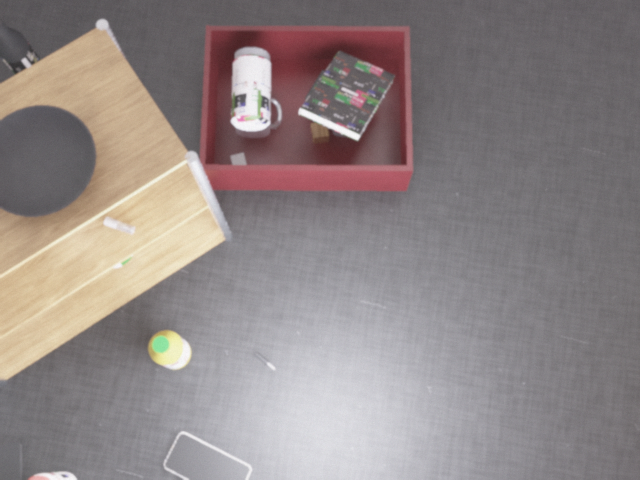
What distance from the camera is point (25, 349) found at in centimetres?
152.2

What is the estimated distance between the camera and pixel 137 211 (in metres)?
1.357

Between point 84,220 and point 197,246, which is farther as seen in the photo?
point 197,246

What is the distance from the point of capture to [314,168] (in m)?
1.492

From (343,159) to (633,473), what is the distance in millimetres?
810

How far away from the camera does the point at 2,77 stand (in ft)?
5.491

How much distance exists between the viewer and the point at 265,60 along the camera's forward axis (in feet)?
4.990

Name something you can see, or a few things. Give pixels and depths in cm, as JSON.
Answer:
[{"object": "book", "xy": [347, 95], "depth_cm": 152.0}, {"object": "block", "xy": [319, 133], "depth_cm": 160.1}]

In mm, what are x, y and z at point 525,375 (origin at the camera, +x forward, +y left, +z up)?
(1512, -390, -257)

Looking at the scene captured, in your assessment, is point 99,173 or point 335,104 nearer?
point 99,173

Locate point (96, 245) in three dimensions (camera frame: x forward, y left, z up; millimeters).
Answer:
(1343, 377, -9)

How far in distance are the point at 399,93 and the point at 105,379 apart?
32.31 inches

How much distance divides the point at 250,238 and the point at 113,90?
49.4 centimetres

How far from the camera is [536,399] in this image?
1.501 m

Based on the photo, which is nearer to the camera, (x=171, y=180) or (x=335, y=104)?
(x=171, y=180)

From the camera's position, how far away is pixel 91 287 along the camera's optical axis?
5.091 ft

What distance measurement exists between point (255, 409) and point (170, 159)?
0.569 metres

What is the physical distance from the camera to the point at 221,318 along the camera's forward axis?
1.543 meters
